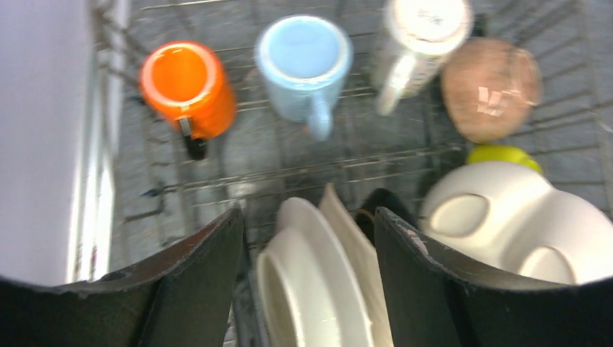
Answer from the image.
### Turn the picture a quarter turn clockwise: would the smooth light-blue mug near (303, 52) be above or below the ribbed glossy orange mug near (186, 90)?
below

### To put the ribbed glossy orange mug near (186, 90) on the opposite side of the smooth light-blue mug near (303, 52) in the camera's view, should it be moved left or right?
right

